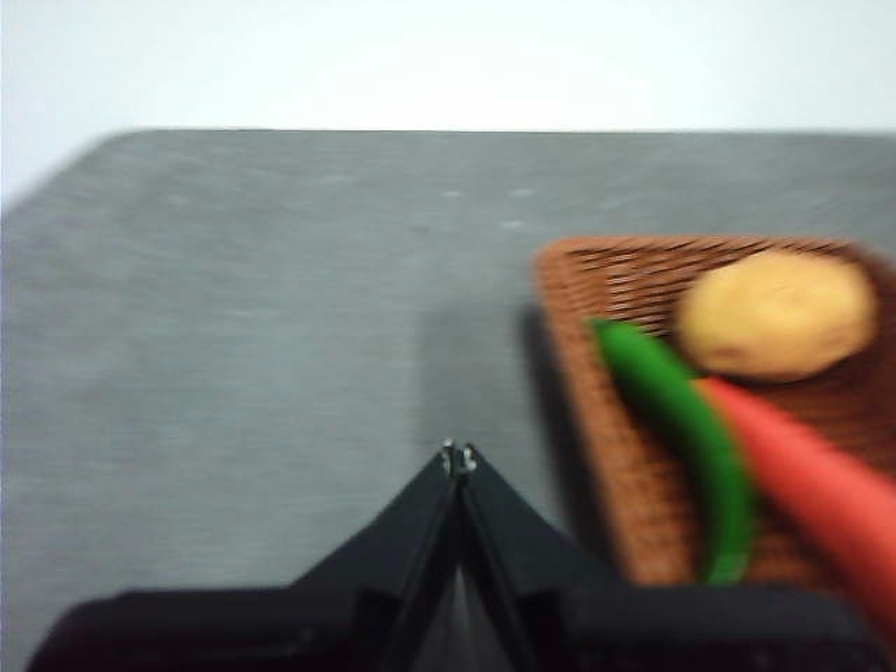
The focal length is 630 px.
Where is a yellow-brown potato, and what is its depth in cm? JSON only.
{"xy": [777, 315], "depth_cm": 29.5}
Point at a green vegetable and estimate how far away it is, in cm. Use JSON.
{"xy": [685, 434], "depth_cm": 26.6}
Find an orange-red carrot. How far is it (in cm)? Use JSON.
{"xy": [814, 476], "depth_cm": 24.3}
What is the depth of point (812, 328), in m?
0.297
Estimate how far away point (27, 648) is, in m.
0.212
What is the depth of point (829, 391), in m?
0.328
